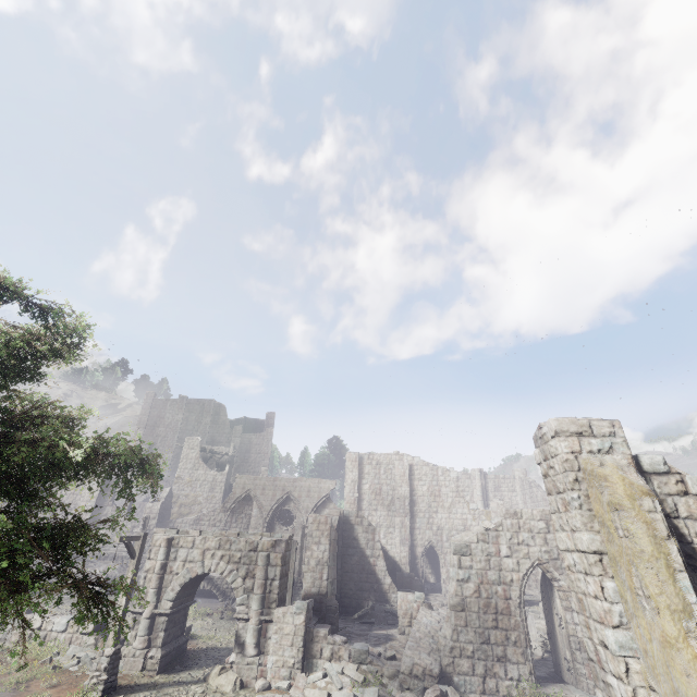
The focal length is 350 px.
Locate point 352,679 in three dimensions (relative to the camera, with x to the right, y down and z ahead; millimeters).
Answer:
(138, 12004, 12656)

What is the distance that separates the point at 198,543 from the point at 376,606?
41.2 ft

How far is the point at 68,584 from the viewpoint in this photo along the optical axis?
413cm

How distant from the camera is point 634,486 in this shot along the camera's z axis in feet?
20.0

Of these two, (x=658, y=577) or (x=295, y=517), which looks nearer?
(x=658, y=577)

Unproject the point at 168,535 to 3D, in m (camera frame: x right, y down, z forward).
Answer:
(-8.21, 8.51, 15.88)

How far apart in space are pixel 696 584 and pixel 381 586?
2034cm

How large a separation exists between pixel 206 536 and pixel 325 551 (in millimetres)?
6599

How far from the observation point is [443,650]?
1336 centimetres

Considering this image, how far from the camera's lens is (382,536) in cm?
3272

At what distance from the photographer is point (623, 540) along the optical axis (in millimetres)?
5859

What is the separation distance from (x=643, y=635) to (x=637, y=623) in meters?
0.15

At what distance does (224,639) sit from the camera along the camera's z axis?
18328mm

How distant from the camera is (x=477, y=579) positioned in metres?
14.0

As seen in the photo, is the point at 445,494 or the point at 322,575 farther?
the point at 445,494

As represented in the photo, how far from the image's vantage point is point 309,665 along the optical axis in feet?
44.2

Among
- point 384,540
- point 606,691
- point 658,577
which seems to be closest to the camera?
point 658,577

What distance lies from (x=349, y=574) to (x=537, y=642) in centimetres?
1124

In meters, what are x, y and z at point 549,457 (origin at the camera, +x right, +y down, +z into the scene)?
(4.54, 2.47, 7.87)

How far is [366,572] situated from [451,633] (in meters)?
10.7

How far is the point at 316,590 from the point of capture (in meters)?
18.2

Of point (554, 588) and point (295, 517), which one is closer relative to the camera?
point (554, 588)

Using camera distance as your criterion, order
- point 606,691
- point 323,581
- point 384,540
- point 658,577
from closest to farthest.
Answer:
point 658,577, point 606,691, point 323,581, point 384,540
